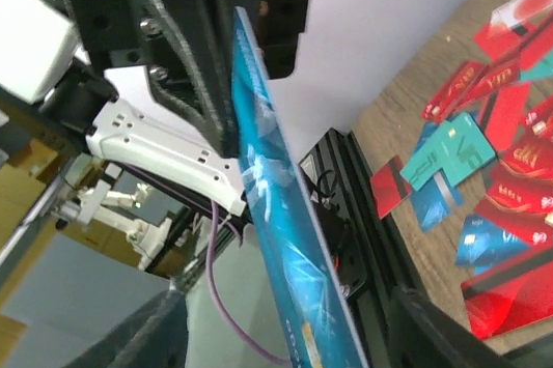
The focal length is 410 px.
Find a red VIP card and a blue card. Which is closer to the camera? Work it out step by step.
Red VIP card: at (531, 288), depth ≈ 29.6 cm
Blue card: at (329, 363), depth ≈ 7.2 cm
Comparison: 7.2 < 29.6
Closer: blue card
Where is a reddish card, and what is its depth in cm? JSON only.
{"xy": [502, 109], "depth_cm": 42.5}
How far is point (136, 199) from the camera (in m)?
1.406
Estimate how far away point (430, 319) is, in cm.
7.6
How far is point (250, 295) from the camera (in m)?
0.685
